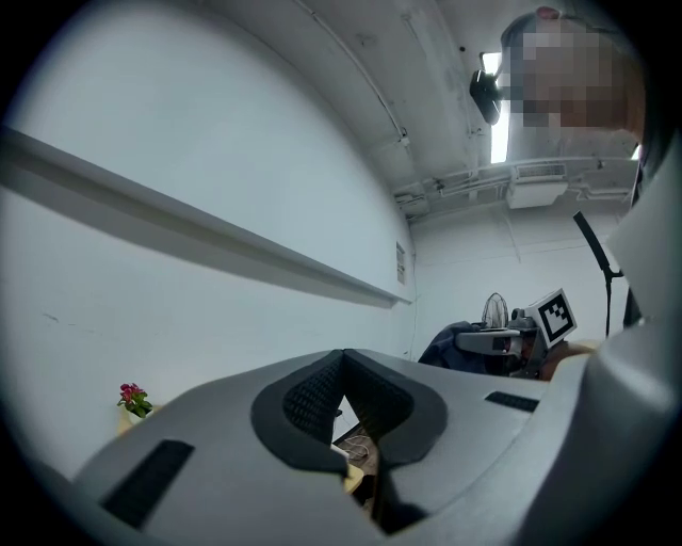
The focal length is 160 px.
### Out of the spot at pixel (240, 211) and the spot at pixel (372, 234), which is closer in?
The spot at pixel (240, 211)

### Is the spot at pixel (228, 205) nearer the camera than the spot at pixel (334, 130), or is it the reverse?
The spot at pixel (228, 205)

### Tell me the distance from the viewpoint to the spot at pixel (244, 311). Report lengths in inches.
26.6 inches

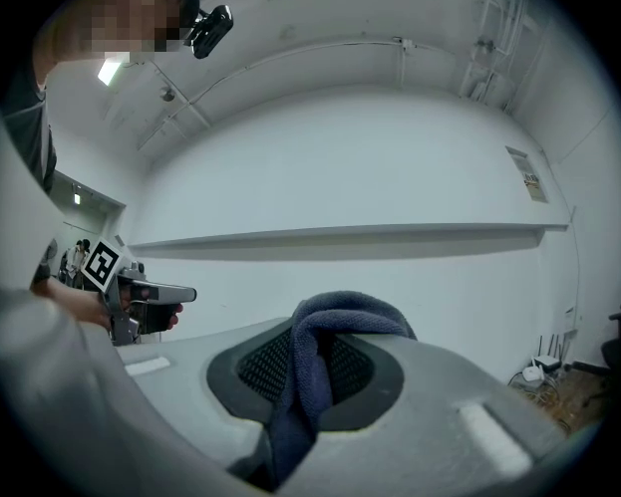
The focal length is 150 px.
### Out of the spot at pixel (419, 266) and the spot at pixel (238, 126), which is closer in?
The spot at pixel (419, 266)

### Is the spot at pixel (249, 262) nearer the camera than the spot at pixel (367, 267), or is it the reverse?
The spot at pixel (367, 267)

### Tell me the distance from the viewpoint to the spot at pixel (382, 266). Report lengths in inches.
32.1 inches

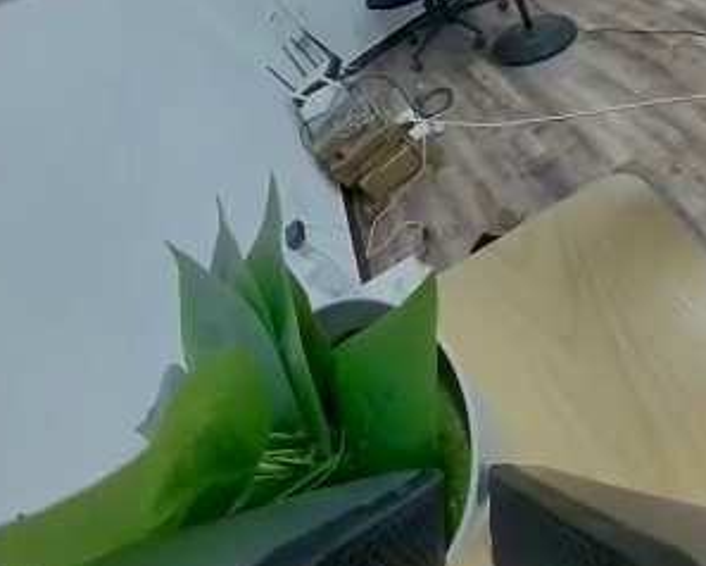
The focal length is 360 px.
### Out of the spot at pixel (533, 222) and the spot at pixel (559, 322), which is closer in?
The spot at pixel (559, 322)

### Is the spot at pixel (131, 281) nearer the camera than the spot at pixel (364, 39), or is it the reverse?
The spot at pixel (131, 281)

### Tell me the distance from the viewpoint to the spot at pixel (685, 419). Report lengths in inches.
4.4 inches

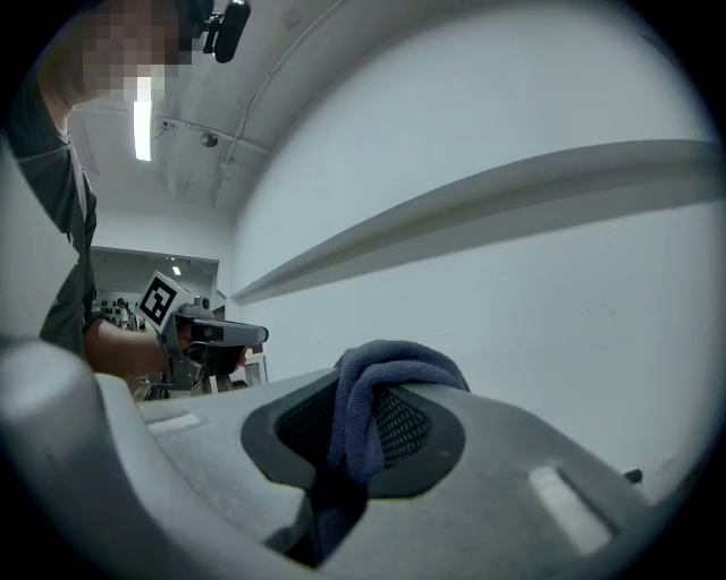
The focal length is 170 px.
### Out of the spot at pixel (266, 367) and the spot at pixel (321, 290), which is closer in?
The spot at pixel (321, 290)

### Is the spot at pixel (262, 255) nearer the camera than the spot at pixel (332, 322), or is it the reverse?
The spot at pixel (332, 322)

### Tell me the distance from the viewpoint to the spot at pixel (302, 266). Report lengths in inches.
45.3 inches

